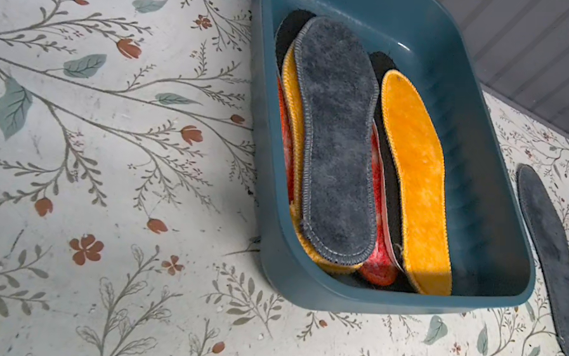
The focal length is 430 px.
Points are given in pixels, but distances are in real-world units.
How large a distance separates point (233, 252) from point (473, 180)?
0.246 metres

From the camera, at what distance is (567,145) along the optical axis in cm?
64.5

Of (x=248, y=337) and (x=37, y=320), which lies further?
(x=248, y=337)

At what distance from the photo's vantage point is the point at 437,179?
392mm

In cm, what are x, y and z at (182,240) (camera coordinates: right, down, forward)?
(-6.1, 3.8, 29.7)

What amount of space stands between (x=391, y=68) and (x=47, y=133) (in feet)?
0.969

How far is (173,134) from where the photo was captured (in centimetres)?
33.3

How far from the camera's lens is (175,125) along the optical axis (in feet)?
1.107

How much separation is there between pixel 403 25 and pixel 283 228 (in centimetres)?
35.1

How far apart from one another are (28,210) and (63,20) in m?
0.135

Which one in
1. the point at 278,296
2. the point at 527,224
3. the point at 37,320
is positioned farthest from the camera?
the point at 527,224

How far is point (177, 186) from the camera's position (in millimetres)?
314

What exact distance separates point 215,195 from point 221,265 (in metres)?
0.049

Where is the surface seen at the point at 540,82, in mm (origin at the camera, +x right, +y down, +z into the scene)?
(406, -146, 615)

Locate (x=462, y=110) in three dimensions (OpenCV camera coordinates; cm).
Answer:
(19.2, -6.9, 43.3)

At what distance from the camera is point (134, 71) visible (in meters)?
0.346

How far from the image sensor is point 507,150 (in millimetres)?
545

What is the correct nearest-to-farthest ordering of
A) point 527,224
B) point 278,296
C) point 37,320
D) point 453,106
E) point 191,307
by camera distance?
point 37,320 → point 191,307 → point 278,296 → point 453,106 → point 527,224

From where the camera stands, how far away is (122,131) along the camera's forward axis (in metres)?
0.318

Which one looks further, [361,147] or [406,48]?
[406,48]

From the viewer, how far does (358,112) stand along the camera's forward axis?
0.355 metres

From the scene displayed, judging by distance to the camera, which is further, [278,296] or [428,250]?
[428,250]

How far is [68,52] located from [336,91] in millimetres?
183
